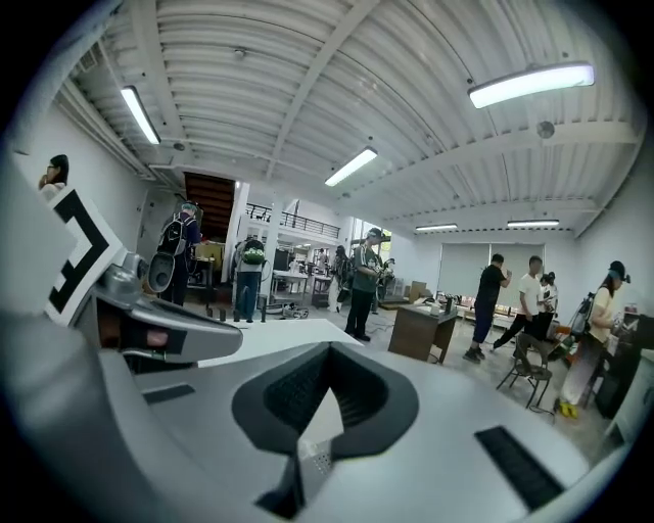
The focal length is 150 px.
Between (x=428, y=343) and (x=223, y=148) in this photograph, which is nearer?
(x=428, y=343)

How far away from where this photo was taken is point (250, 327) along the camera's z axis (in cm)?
102.4

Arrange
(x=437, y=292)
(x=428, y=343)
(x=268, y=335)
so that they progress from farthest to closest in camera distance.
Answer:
(x=437, y=292) > (x=428, y=343) > (x=268, y=335)

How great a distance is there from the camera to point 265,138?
6.153ft

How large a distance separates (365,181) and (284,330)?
9.772ft

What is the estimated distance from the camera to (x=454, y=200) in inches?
103.60

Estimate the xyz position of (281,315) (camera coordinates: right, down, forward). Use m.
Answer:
(-0.923, 0.935, 2.843)

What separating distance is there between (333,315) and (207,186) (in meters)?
4.286

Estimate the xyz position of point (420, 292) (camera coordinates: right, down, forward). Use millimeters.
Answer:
(3053, 873, 4734)

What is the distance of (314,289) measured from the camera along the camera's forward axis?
3785 mm

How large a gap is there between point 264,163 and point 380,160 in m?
2.176

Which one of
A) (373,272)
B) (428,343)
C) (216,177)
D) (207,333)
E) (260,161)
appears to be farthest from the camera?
(216,177)

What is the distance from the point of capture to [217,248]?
2.843 meters

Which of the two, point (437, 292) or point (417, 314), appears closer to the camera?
point (417, 314)

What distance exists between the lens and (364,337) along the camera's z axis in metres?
2.205

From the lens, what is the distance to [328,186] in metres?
3.259

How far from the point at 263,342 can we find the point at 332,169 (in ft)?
9.475

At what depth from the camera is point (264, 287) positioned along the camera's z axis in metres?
3.072

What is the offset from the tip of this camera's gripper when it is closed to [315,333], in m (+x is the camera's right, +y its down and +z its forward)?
(-0.103, 0.467, 1.040)

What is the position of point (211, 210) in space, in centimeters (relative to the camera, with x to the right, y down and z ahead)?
(-311.3, -146.8, 336.6)

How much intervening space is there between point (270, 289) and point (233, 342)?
3.287 m

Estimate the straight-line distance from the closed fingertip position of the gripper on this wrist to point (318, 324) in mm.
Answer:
1282

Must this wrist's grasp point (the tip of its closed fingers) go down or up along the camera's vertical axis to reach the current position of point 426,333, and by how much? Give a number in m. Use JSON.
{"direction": "down", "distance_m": 0.578}

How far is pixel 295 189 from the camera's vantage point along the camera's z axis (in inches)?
129.19

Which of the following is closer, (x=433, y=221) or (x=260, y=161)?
(x=260, y=161)

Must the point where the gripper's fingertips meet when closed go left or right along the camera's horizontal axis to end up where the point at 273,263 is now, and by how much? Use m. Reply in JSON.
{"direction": "left", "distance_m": 1.175}

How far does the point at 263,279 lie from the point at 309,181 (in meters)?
2.337
